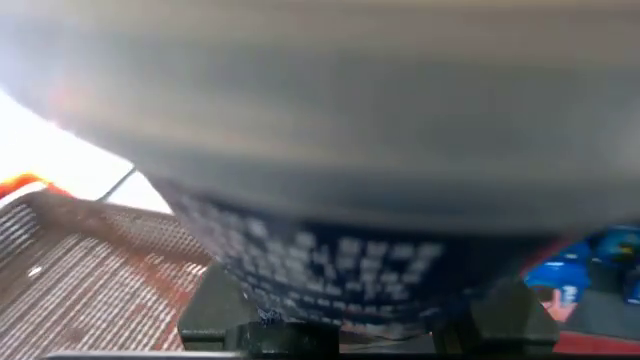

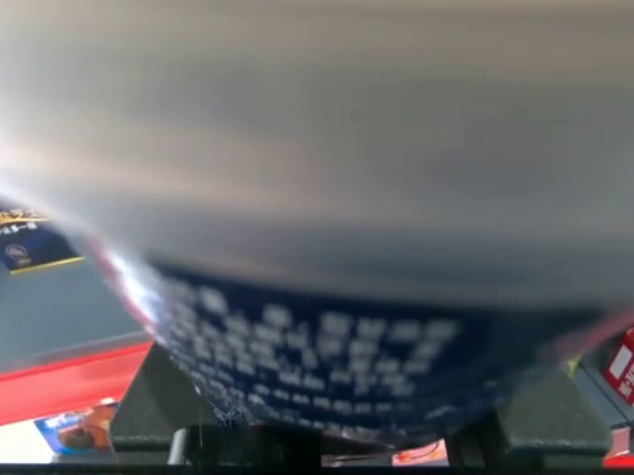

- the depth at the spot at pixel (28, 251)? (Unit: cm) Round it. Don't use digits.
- Thirty-six centimetres
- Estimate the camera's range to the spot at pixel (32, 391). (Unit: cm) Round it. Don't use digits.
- Thirty centimetres
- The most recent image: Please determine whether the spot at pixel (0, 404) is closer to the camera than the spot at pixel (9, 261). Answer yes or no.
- Yes
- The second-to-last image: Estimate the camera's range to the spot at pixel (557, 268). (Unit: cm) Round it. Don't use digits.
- Fifty-five centimetres
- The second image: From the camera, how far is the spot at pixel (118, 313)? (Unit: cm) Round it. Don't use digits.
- Thirty-three centimetres
